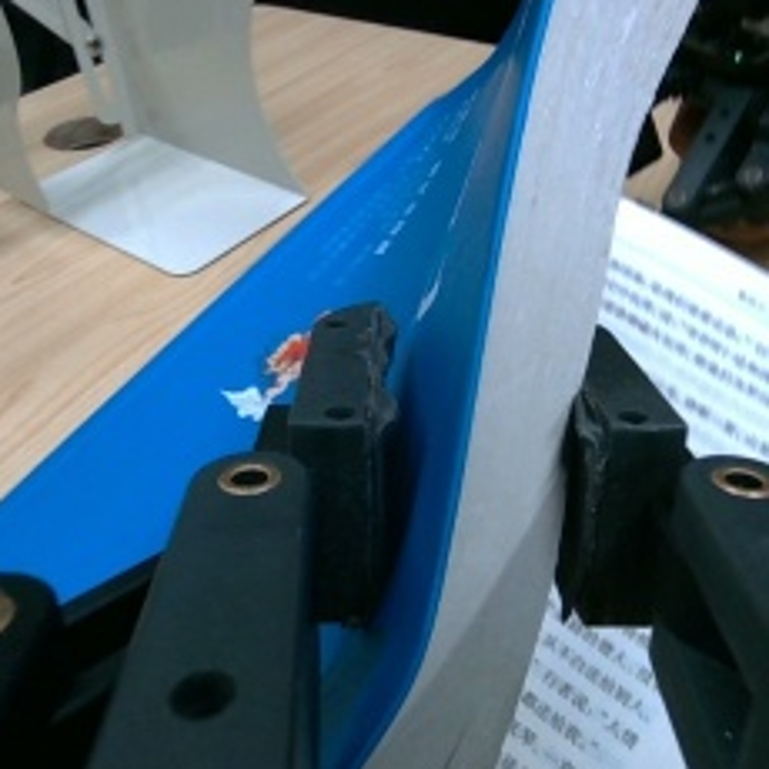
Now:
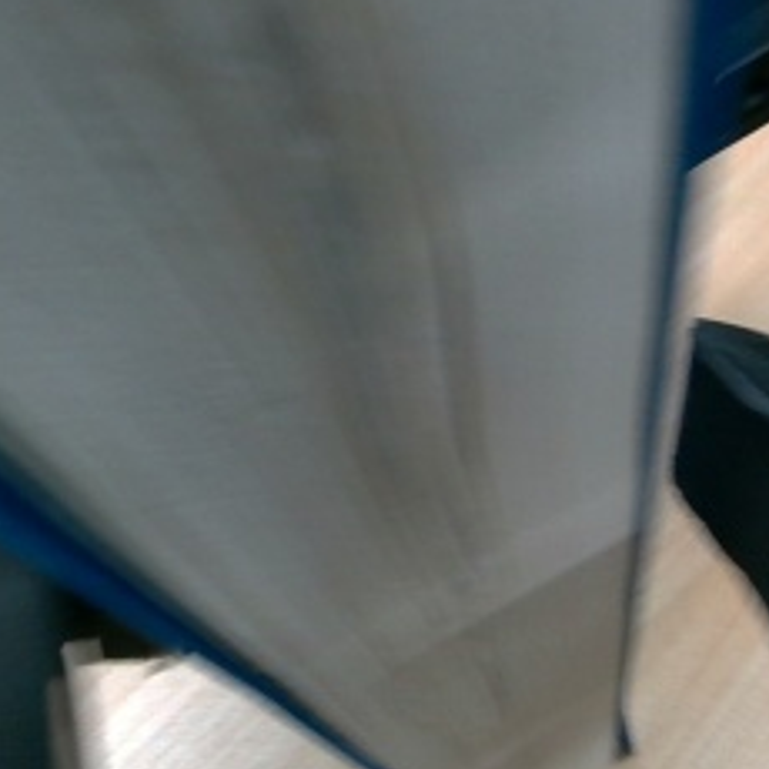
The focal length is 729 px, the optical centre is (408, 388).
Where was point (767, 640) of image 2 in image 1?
hidden
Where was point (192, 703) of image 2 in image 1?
hidden
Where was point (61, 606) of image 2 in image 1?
on the gripper
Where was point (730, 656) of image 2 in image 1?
hidden
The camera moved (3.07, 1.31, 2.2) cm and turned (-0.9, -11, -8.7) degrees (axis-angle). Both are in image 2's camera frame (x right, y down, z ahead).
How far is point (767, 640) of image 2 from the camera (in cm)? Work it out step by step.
Same point in image 1: hidden, so can't triangulate
Depth by eye ~ 16.5 cm
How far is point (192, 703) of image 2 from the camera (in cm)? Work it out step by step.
Same point in image 1: hidden, so can't triangulate
Depth by eye ~ 16.1 cm
